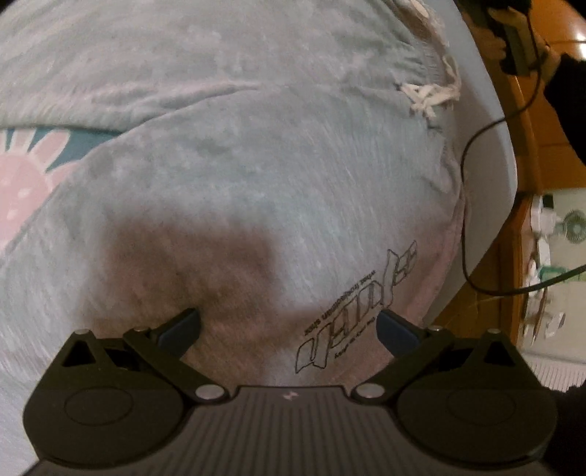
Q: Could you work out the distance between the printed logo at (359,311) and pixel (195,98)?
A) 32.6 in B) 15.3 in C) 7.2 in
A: C
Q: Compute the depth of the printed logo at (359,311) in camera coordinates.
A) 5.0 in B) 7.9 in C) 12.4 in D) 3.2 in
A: B
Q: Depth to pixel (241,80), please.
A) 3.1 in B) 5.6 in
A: B
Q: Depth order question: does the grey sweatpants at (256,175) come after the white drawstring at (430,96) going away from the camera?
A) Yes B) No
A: B
